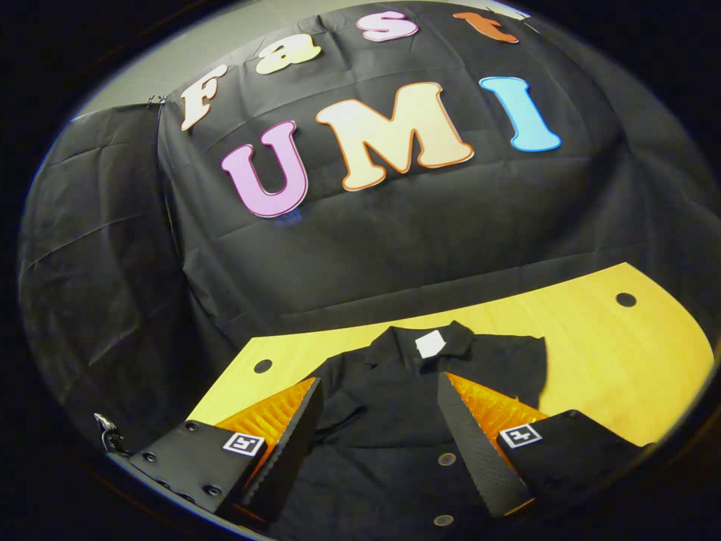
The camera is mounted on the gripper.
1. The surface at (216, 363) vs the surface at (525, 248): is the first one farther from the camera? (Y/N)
Y
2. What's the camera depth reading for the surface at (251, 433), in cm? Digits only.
7.3
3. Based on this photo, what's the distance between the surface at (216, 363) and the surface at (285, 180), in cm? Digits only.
80.6
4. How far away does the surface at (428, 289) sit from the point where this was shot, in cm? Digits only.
69.8
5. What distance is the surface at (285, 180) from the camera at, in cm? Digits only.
64.3
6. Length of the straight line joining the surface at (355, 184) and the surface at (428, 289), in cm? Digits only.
38.9
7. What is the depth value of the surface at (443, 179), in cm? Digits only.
56.7
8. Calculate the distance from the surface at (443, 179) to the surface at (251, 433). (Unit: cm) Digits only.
65.2
